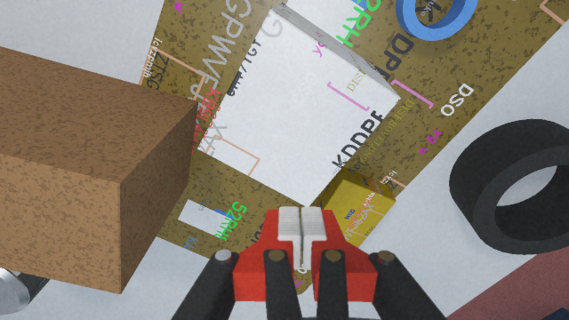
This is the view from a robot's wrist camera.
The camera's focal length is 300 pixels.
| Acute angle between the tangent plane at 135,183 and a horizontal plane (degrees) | 90 |
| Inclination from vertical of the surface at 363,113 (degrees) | 90 |
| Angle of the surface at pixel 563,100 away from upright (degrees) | 90 |
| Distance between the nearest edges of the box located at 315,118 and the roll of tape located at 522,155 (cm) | 11.8 |
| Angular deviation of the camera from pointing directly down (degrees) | 30 |
